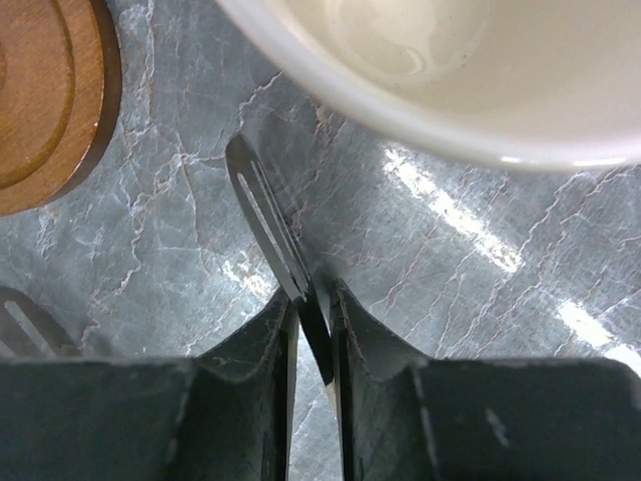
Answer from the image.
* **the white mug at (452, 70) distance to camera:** 5 inches
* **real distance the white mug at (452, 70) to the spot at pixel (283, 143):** 2 inches
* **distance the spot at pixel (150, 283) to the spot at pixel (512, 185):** 6 inches
